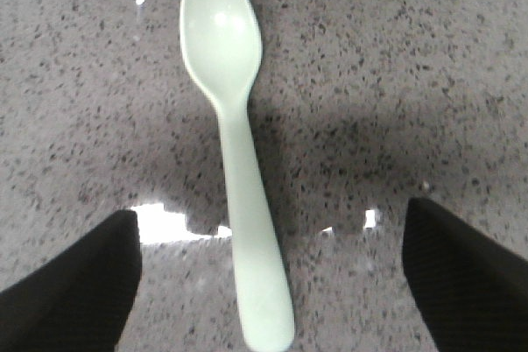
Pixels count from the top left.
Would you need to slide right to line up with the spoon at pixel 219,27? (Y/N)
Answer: N
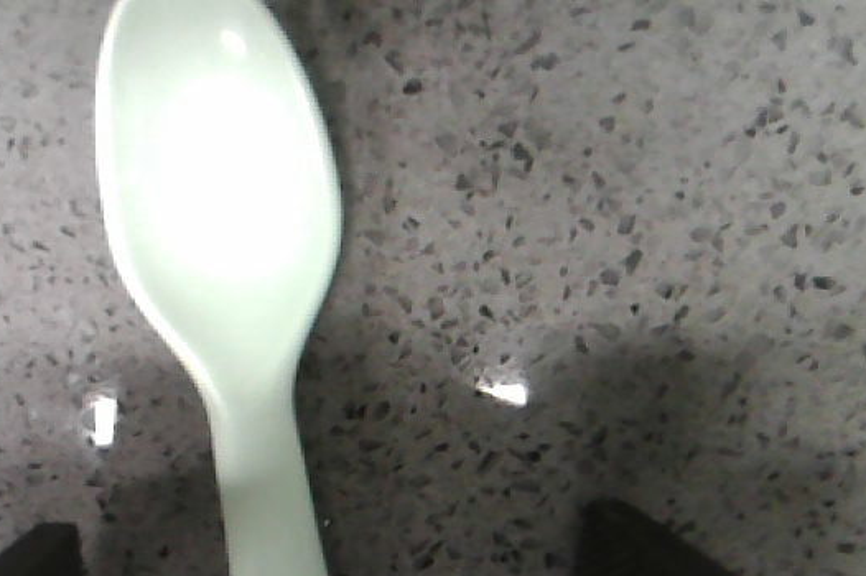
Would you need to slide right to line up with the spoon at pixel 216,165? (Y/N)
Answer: N
